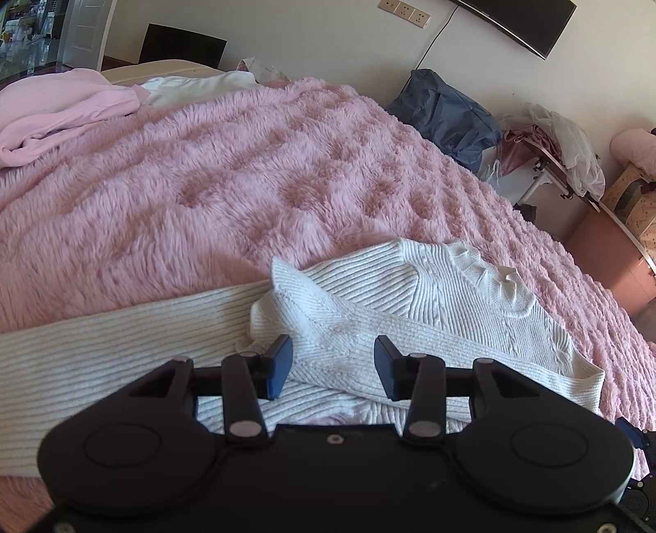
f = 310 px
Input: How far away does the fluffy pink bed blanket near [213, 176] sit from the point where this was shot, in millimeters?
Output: 227 mm
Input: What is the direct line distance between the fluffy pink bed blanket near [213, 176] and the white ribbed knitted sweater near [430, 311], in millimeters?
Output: 210 mm
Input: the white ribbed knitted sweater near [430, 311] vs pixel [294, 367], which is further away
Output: The white ribbed knitted sweater near [430, 311]
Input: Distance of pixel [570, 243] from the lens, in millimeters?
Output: 1348 mm
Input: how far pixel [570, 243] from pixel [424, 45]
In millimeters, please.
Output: 1315 mm
